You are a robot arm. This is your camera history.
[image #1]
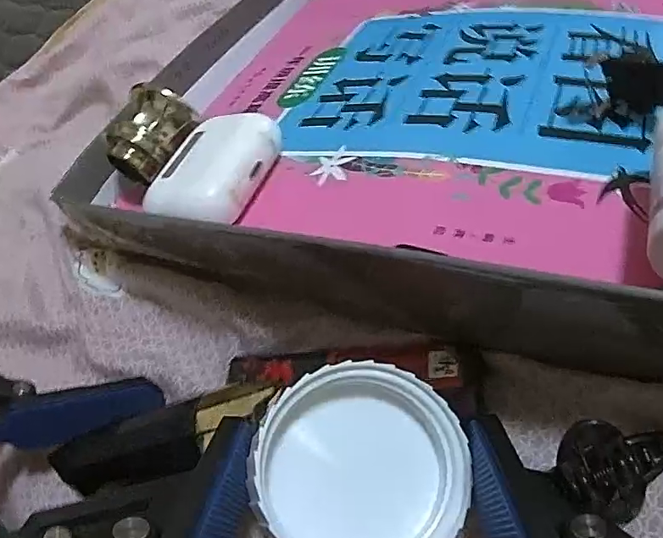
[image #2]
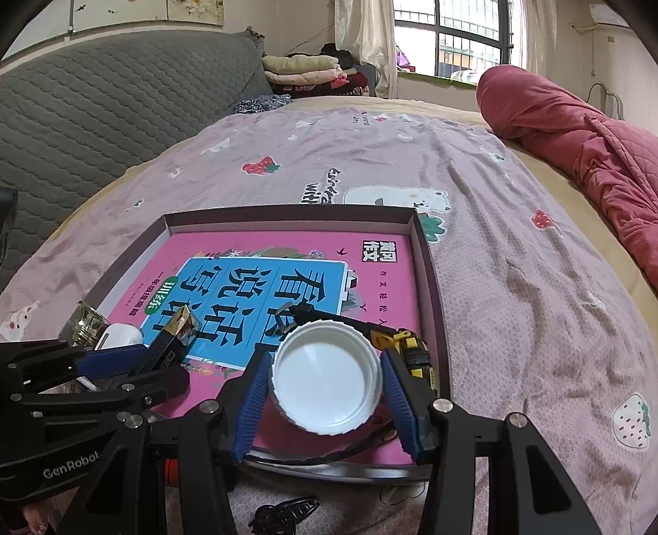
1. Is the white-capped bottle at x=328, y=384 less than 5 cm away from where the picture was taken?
No.
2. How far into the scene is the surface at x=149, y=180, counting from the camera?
48.2 cm.
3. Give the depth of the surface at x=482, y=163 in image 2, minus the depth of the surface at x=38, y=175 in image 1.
15.1 cm.
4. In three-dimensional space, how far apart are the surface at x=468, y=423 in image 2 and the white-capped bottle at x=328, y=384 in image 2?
6.2 cm.
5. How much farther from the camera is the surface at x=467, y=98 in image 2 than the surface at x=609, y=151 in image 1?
190.4 cm.
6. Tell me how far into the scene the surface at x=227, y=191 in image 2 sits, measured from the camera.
38.9 cm.
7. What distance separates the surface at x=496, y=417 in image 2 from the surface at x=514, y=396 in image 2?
2.4 cm.
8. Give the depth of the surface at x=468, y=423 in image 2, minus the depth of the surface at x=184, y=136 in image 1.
-15.1 cm.
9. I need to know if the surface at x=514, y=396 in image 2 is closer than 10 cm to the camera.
No.
